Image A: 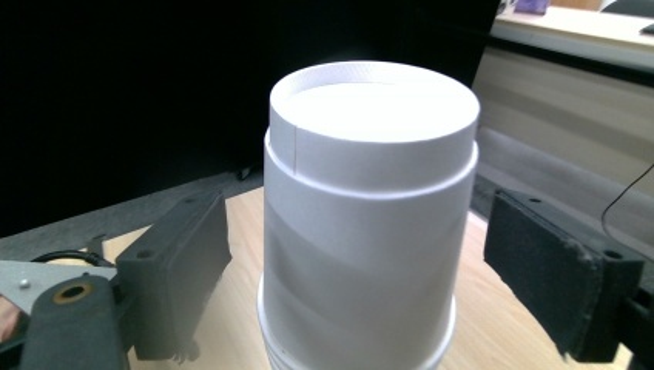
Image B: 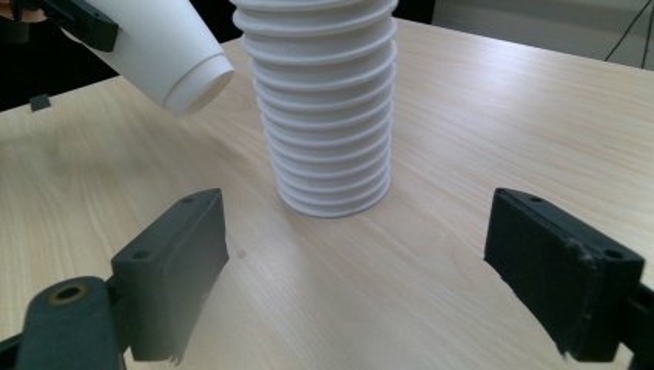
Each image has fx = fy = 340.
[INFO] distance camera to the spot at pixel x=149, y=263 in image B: 6 cm
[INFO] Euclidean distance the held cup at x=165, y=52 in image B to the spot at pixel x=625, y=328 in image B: 26 cm
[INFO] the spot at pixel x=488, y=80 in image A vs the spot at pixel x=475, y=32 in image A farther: the spot at pixel x=488, y=80 in image A
